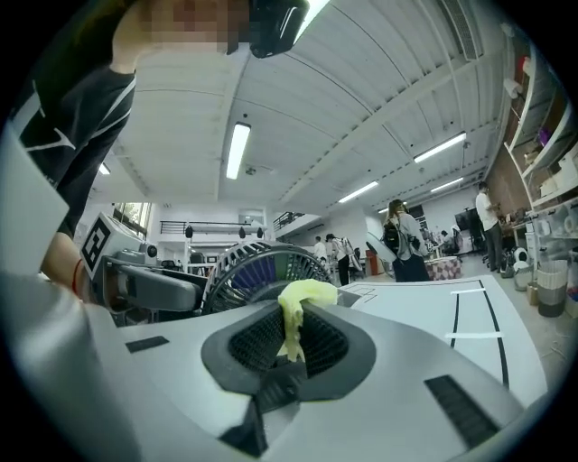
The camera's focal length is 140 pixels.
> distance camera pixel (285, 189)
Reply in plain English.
Pixel (285, 189) appears at a camera distance of 3.76m.
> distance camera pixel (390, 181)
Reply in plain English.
Pixel (390, 181) appears at a camera distance of 3.50m.
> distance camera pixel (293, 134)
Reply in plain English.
Pixel (293, 134) appears at a camera distance of 2.01m.
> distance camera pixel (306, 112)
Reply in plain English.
Pixel (306, 112) appears at a camera distance of 1.60m.
